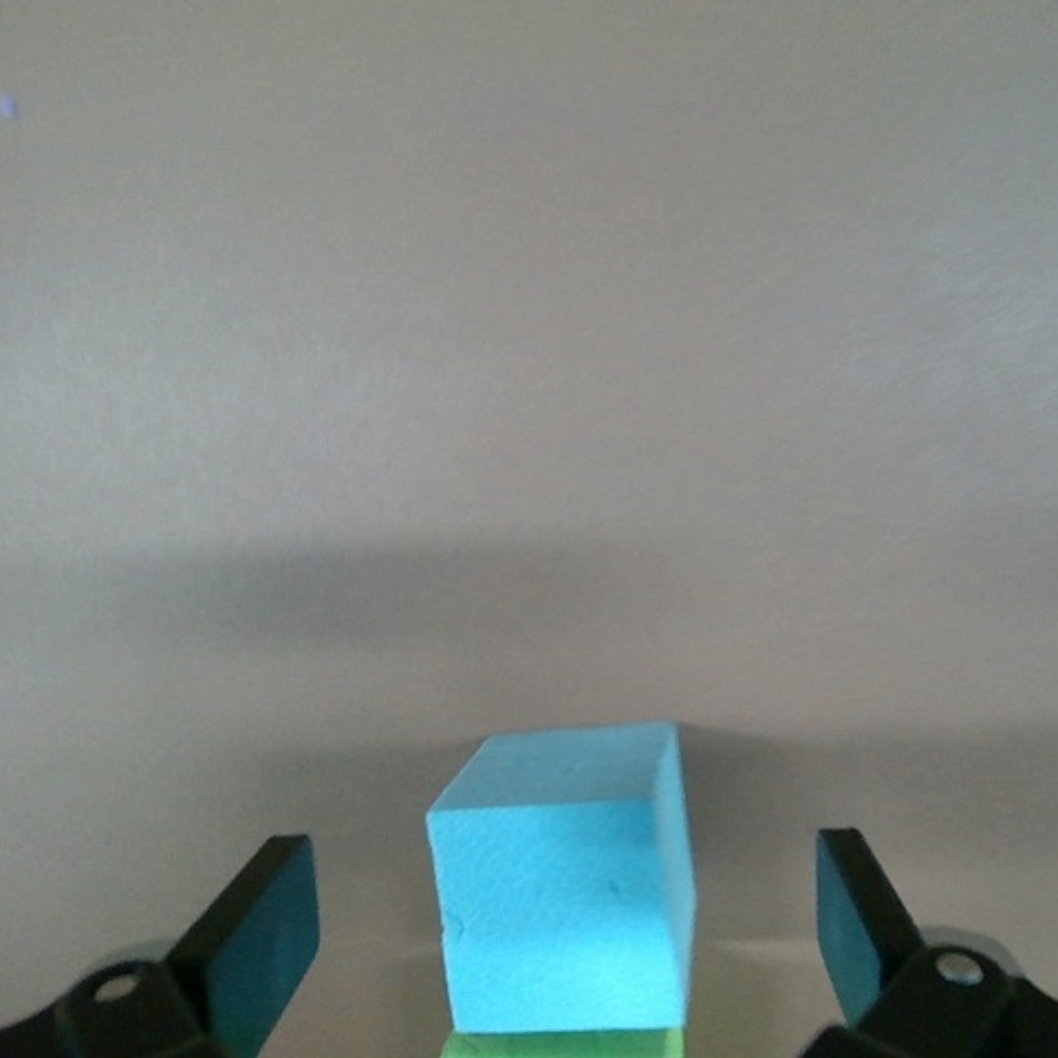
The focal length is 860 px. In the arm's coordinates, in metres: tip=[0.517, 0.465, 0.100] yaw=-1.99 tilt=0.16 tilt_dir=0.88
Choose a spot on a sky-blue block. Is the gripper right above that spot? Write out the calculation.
Sky-blue block: at (558, 836)
Going straight down, the gripper lands at: (637, 698)
Gap right in the image ≈ -0.011 m
Gap up in the image ≈ -0.017 m
Image right, in the arm's axes = (cos(yaw), sin(yaw)) = (cos(-1.99), sin(-1.99)) = (-0.407, -0.913)
Image up, in the arm's axes = (-sin(yaw), cos(yaw)) = (0.913, -0.407)
Move = gap right × image right + gap up × image up = -0.011 × (-0.407, -0.913) + (-0.017) × (0.913, -0.407) = (-0.011, 0.017) m
Goal = tip + move = (0.517, 0.465) + (-0.011, 0.017) = (0.506, 0.482) m
Distance to move = √((-0.011)² + 0.017²) = 0.02025 m
Lined up (within 0.02 m)? 0.02025 ≥ 0.02, so no
